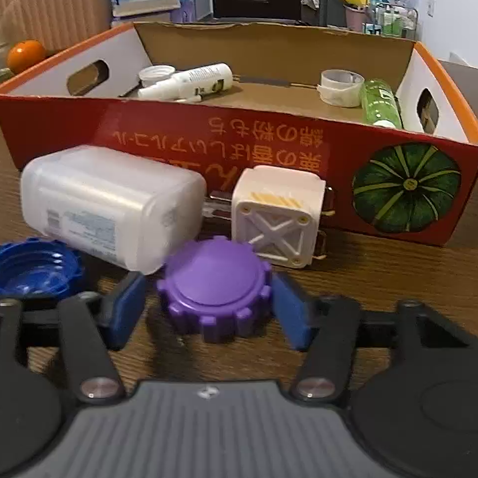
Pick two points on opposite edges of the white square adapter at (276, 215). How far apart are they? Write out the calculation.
Actual size ~ 4.2 cm
Edge pixels: (231, 207), (319, 223)
Size in pixels = sqrt((319 - 231)**2 + (223 - 207)**2) = 89 px
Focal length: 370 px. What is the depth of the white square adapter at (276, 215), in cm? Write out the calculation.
Depth = focal length * actual size / size in pixels = 370 * 4.2 / 89 = 17.5 cm
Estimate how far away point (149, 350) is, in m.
0.15
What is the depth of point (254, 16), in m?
4.33
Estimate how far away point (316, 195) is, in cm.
16.8
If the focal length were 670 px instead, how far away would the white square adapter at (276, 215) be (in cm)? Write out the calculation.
Depth = focal length * actual size / size in pixels = 670 * 4.2 / 89 = 31.6 cm
